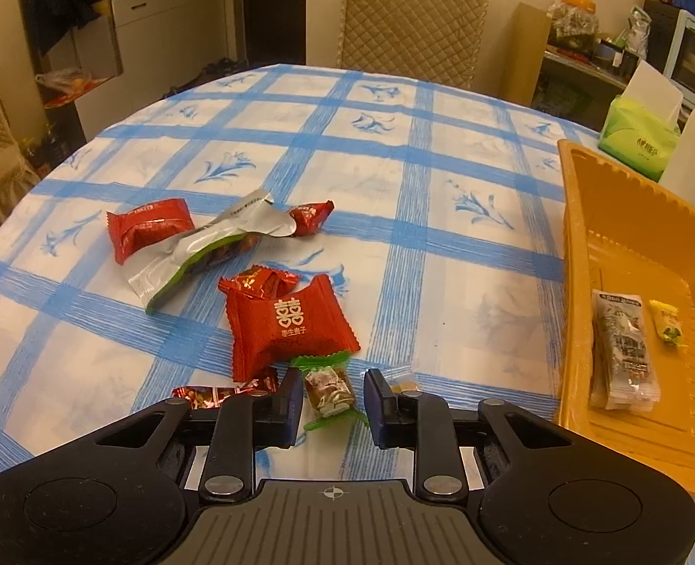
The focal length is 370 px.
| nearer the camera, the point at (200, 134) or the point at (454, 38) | the point at (200, 134) |
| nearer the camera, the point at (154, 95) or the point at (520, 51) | the point at (520, 51) |
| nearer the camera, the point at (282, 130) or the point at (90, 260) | the point at (90, 260) |
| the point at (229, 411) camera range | 82 millimeters |
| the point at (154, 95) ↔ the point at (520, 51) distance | 2161 millimeters |
